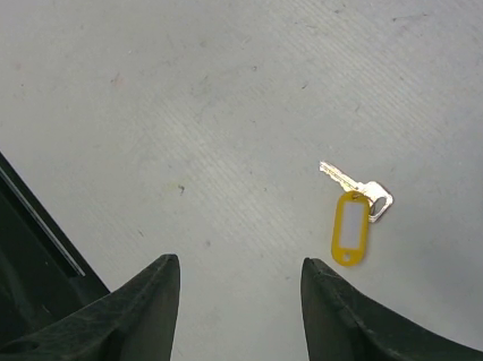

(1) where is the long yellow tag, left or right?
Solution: Right
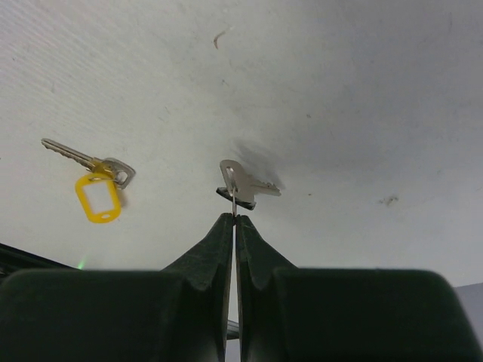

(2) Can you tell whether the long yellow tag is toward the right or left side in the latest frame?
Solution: Left
